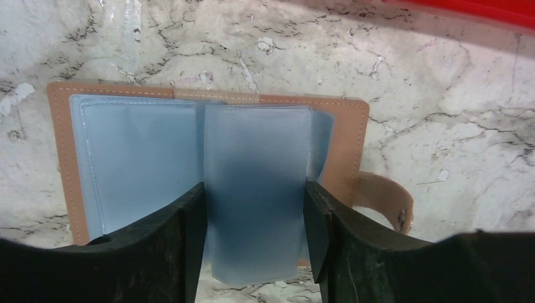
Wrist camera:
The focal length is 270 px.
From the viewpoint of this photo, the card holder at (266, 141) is thirteen centimetres away.
